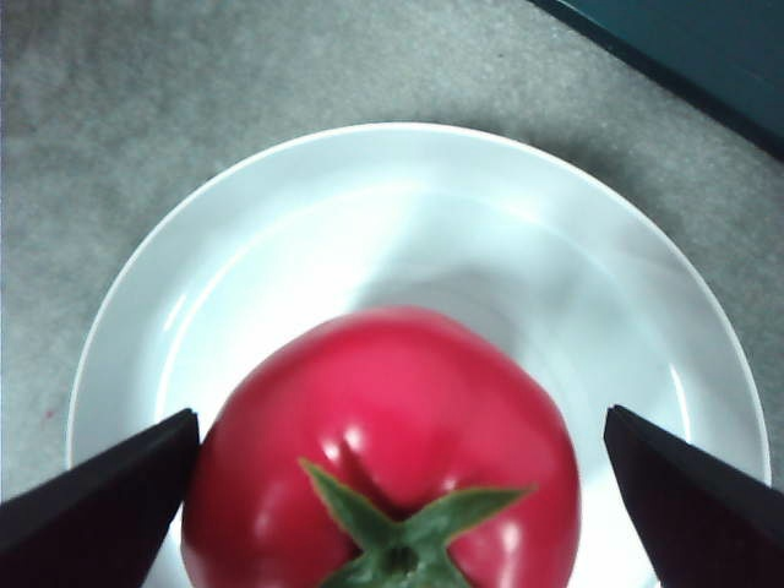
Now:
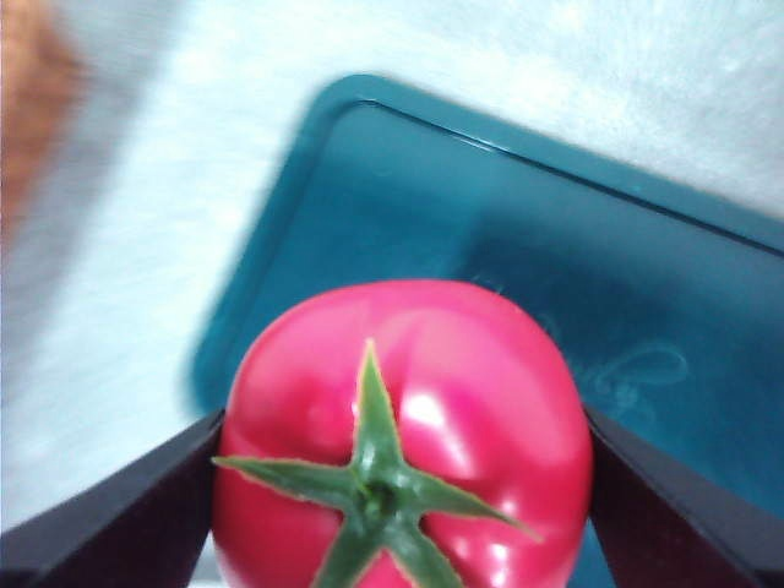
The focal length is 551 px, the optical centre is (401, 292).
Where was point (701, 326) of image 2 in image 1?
out of view
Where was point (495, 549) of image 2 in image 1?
moved
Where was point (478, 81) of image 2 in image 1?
out of view
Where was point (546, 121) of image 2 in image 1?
out of view
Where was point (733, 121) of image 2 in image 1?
out of view
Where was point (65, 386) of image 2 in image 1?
out of view
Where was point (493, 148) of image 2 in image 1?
out of view
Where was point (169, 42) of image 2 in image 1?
out of view
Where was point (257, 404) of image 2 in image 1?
moved
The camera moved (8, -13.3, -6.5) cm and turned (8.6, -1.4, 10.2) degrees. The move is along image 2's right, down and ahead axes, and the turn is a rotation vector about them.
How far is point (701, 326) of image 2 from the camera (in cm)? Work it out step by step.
Match in image 1: out of view, so can't triangulate
Depth ≈ 20.0 cm
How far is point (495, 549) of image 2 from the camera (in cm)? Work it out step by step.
Match in image 1: it moved, so can't triangulate
Depth ≈ 9.1 cm
